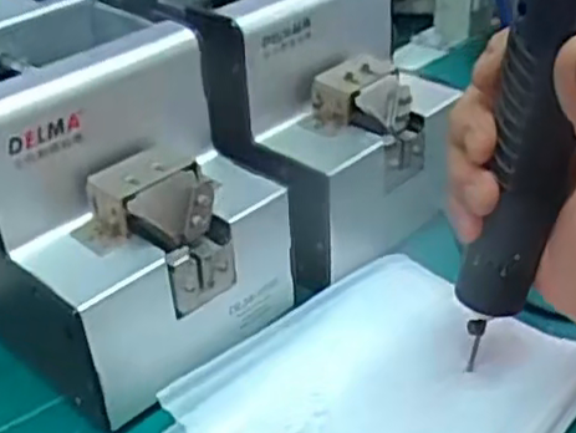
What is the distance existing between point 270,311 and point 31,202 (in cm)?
13.4

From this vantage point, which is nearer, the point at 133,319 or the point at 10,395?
the point at 133,319

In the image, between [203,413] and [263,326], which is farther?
[263,326]

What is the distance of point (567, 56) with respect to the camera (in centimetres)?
29.7

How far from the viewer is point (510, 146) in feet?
1.118

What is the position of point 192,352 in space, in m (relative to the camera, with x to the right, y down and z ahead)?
(-0.046, 0.066, 0.394)

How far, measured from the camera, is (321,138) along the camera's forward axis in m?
0.446

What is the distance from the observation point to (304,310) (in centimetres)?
44.0

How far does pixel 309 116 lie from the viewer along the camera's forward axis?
0.464 meters

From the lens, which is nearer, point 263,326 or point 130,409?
point 130,409

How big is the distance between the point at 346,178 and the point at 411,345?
95mm

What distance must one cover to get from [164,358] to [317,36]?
0.196 metres

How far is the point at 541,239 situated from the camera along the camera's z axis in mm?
361

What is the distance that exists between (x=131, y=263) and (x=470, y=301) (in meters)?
0.155

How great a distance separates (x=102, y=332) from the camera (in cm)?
35.4

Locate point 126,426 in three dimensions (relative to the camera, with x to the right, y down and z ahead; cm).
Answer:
(-7.5, 9.8, 38.1)

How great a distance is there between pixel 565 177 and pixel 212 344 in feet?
0.600

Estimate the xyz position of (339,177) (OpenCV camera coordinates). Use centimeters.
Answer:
(2.7, -2.0, 43.5)

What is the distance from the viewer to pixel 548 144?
0.343 m

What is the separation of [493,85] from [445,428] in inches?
6.27

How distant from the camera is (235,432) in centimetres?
37.4
